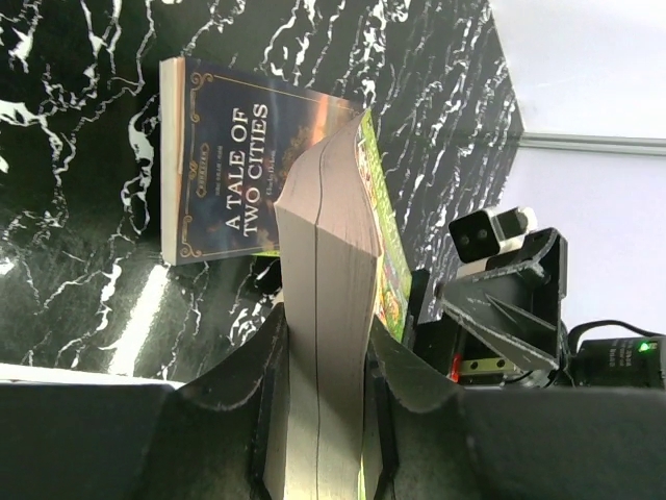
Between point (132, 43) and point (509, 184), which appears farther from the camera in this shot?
point (509, 184)

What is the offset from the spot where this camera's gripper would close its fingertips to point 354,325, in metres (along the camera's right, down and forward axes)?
(0.008, 0.001, -0.032)

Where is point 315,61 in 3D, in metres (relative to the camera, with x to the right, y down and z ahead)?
(-0.019, -0.199, 0.420)

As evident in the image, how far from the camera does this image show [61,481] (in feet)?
0.10

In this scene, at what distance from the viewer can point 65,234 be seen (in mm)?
279

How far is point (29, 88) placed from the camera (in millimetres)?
246

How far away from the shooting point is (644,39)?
645 mm

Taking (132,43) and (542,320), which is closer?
(542,320)

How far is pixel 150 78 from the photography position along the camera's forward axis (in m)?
0.30

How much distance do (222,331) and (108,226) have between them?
0.15 metres

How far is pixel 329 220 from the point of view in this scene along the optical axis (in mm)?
118

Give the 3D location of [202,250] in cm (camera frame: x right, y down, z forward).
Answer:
(-10.3, -0.3, 31.7)

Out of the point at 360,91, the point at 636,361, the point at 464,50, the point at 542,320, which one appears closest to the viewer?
the point at 542,320

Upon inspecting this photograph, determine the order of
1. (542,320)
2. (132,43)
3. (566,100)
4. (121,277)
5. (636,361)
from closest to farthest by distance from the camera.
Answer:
(542,320)
(636,361)
(132,43)
(121,277)
(566,100)

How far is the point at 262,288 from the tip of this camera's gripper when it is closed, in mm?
296

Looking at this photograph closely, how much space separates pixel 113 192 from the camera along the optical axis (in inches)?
11.70

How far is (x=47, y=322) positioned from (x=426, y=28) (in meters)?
0.56

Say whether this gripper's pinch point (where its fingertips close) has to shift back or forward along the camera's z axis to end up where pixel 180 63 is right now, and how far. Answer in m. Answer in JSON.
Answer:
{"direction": "forward", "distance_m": 0.118}

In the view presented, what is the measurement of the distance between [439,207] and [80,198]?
57.4 cm

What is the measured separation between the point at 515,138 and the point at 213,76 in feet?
2.82

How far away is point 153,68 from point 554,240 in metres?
0.31

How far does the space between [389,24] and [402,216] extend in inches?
10.30

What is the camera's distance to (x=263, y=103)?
12.79 inches

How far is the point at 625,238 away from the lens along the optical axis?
0.83 m

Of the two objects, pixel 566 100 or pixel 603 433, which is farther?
pixel 566 100

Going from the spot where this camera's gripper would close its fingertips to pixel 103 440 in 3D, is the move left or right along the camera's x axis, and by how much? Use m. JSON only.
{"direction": "left", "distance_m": 0.019}

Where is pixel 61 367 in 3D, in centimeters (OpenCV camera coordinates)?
(-20.2, 8.4, 29.7)
